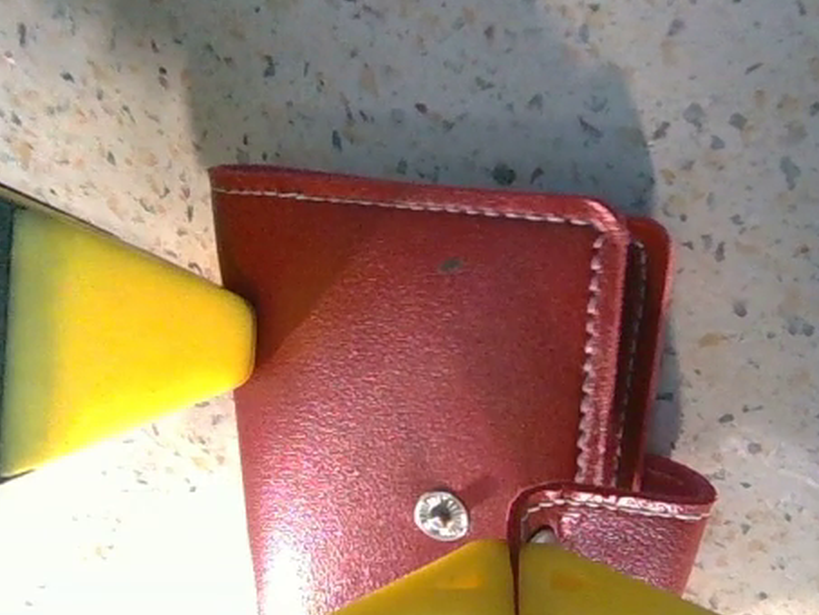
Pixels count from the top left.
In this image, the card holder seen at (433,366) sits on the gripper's left.
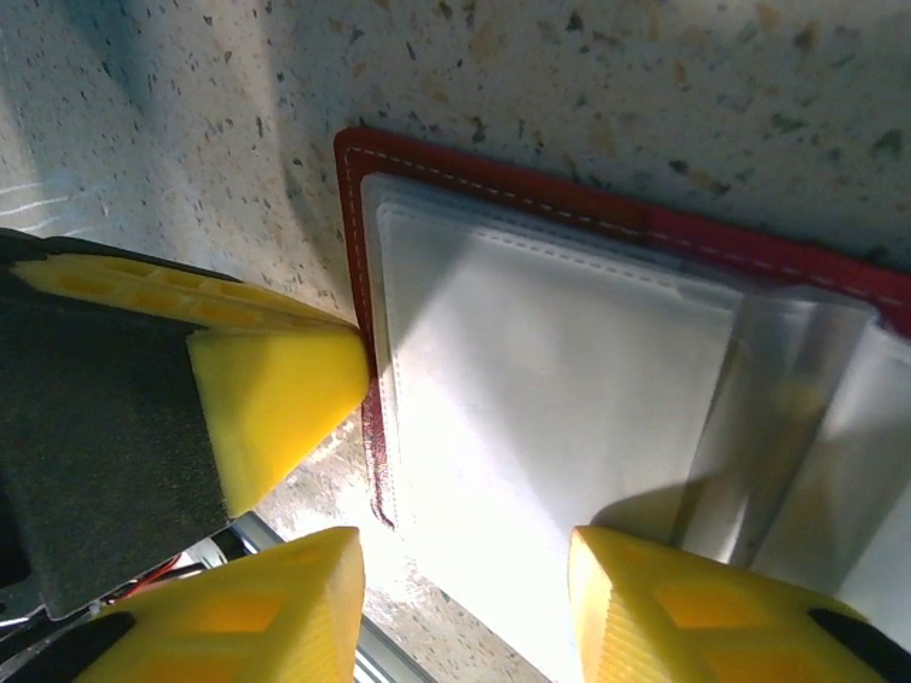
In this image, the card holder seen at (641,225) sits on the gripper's right.
